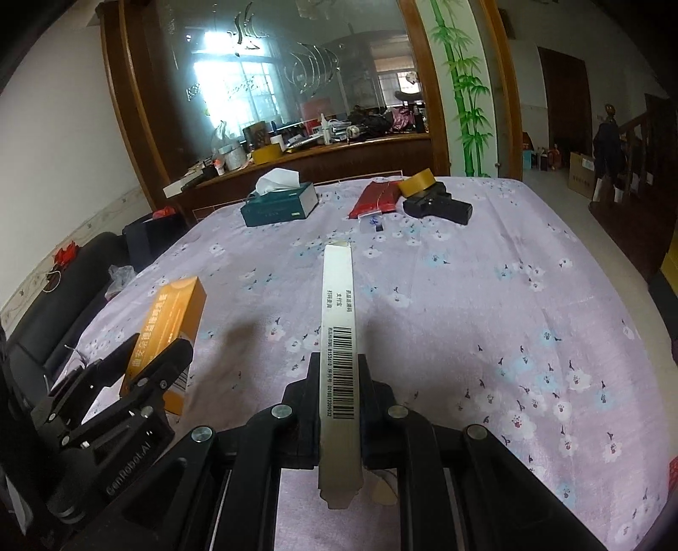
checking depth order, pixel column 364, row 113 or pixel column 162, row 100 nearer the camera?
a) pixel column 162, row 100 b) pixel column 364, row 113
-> b) pixel column 364, row 113
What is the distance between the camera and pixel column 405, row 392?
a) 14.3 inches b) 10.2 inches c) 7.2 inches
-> c) 7.2 inches
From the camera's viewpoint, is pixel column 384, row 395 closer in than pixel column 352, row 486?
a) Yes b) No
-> b) No
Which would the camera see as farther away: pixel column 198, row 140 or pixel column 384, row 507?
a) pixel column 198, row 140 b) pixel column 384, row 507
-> a) pixel column 198, row 140
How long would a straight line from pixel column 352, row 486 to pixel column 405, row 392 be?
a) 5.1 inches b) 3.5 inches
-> a) 5.1 inches
